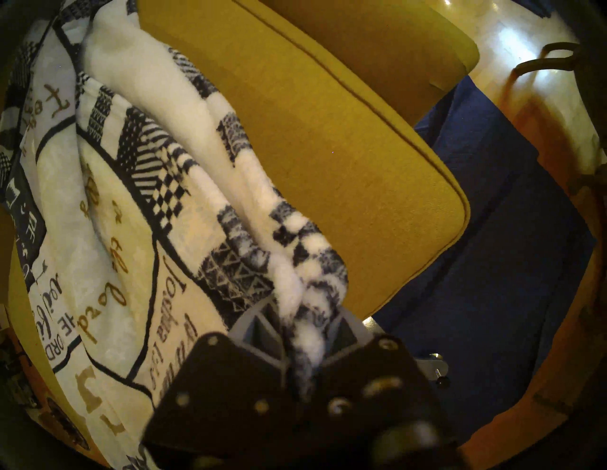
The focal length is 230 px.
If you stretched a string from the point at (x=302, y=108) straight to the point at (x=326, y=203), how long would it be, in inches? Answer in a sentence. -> A string stretched from the point at (x=302, y=108) to the point at (x=326, y=203) would measure 4.5 inches.
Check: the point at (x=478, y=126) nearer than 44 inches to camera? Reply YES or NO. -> YES
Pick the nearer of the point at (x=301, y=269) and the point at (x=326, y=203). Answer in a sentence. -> Between the point at (x=301, y=269) and the point at (x=326, y=203), the one that comes first in depth is the point at (x=301, y=269).
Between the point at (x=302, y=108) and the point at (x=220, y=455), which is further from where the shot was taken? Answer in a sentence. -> When the point at (x=220, y=455) and the point at (x=302, y=108) are compared by camera distance, the farther is the point at (x=302, y=108).
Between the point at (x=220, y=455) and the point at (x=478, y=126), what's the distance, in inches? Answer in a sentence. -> The point at (x=220, y=455) and the point at (x=478, y=126) are 44.0 inches apart.
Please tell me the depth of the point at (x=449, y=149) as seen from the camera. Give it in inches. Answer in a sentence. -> The camera sees the point at (x=449, y=149) at a depth of 31.8 inches.
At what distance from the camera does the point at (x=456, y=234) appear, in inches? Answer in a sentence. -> The point at (x=456, y=234) lies at roughly 11.6 inches from the camera.
